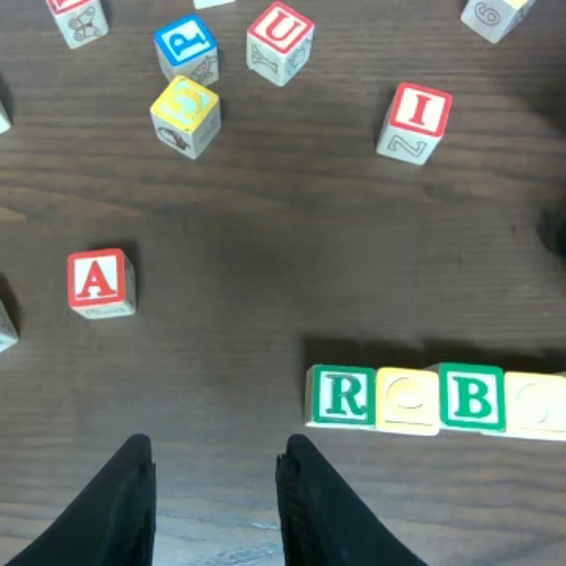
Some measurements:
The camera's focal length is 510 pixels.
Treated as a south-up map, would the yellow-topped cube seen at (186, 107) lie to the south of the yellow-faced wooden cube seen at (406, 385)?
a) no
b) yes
b) yes
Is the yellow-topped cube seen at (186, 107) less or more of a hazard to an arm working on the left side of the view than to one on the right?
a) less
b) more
b) more
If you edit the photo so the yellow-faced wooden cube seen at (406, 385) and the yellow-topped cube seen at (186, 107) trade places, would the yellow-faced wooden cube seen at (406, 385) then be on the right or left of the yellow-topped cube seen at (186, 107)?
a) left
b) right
a) left
